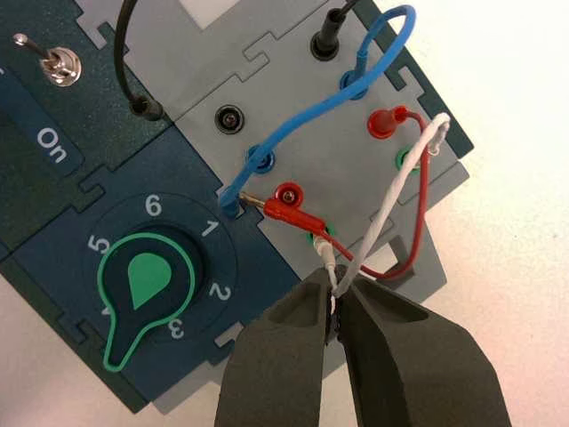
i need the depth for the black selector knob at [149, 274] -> Approx. 16.9 cm
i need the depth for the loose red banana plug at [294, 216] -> Approx. 17.7 cm
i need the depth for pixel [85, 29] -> Approx. 17.9 cm
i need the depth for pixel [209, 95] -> Approx. 18.1 cm
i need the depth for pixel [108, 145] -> Approx. 18.4 cm
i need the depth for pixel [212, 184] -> Approx. 18.6 cm
